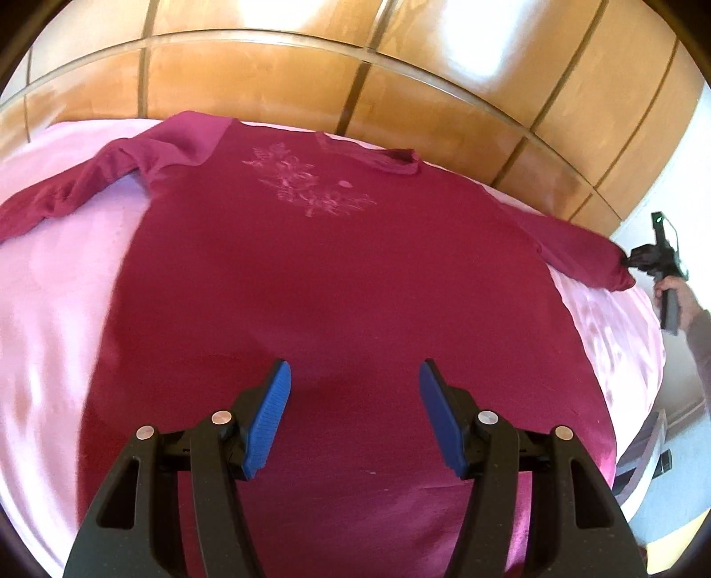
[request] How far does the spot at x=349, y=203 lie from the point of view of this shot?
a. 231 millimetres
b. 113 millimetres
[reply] a.
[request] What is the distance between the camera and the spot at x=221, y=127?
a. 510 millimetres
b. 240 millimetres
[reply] b.
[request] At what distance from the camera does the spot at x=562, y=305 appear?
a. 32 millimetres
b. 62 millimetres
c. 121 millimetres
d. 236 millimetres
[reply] d.
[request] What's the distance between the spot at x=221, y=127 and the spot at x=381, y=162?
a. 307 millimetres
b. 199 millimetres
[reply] b.
